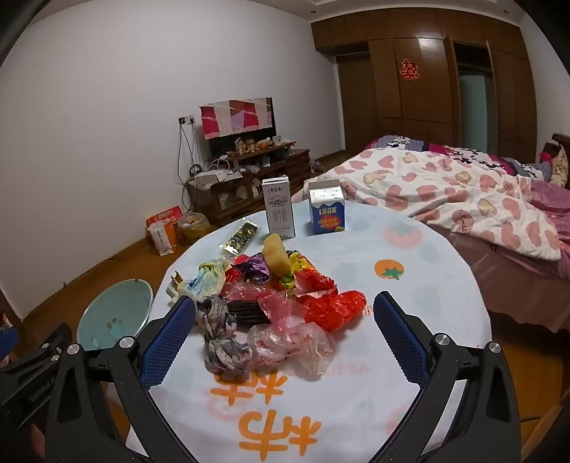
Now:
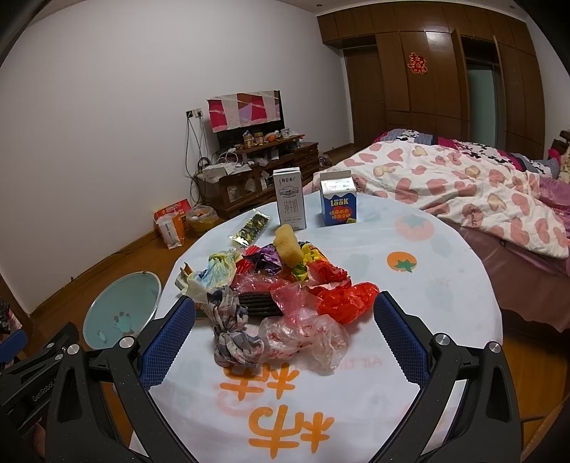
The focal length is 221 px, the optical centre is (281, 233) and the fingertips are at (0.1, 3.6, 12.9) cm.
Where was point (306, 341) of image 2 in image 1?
[294, 348]
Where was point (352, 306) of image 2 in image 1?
[338, 314]
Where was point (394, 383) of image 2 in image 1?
[382, 388]
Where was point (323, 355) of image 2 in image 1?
[309, 362]
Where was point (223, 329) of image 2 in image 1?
[213, 336]
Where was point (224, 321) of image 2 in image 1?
[214, 329]
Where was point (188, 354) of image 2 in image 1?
[180, 361]
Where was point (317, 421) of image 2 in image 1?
[305, 425]
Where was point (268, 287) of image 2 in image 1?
[256, 296]
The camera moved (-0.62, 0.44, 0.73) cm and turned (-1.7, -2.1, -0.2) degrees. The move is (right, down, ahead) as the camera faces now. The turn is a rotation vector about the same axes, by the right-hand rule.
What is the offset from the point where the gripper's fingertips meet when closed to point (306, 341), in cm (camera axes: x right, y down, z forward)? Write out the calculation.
In image 1: (294, 348)
Lens distortion: too large to triangulate
Depth by eye ≈ 22.1 cm
Right of the camera ≈ 2.8 cm
Down from the camera ≈ 11.8 cm
Offset = (right, down, depth) - fingertips = (2.8, 11.8, 22.1) - (0.1, 3.6, 12.9) = (2.7, 8.2, 9.2) cm
Between the fingers? no
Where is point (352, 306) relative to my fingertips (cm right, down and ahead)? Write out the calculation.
In image 1: (338, 314)
Lens distortion: small
Without the rotation = (338, 314) rotated by (1.7, 2.1, 0.2) degrees = (346, 308)
Disparity in x = 346 - 352 = -6 px, too small to triangulate
Depth by eye ≈ 22.8 cm
Right of the camera ≈ 7.9 cm
Down from the camera ≈ 8.1 cm
Offset = (right, down, depth) - fingertips = (7.9, 8.1, 22.8) - (0.1, 3.6, 12.9) = (7.8, 4.5, 9.9) cm
Between the fingers? no
